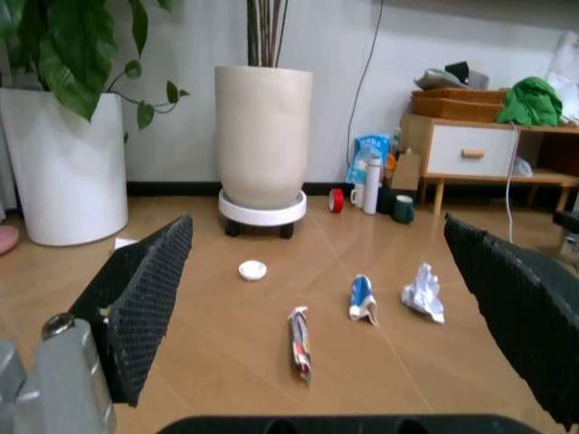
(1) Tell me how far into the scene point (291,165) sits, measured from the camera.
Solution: Roughly 45.7 inches.
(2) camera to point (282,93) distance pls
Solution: Close to 42.0 inches.
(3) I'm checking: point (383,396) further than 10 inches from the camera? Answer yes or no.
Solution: yes
